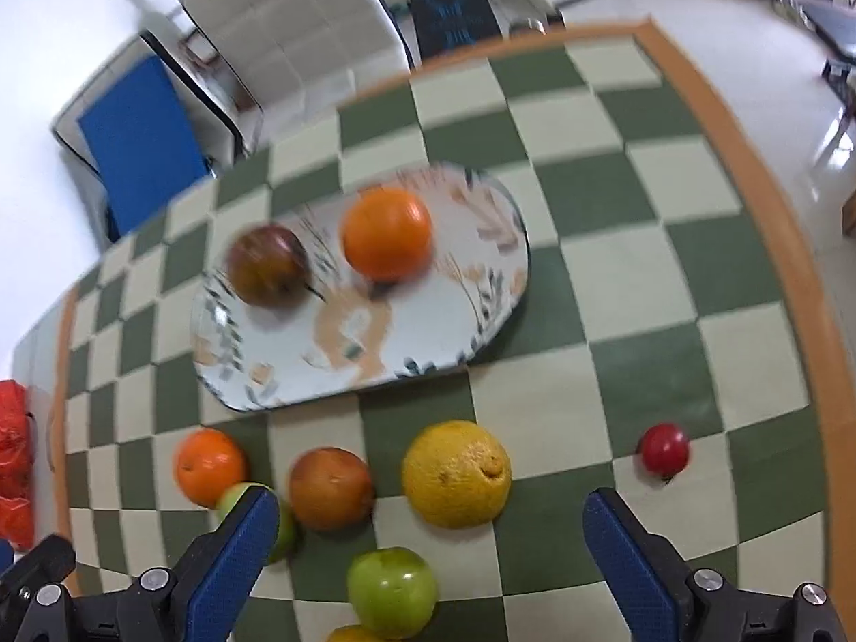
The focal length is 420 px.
Q: What's the yellow citrus near (x=457, y=471)'s width?
A: 5.9 cm
Q: what depth is the plate near (x=355, y=333) at
A: 30.0 cm
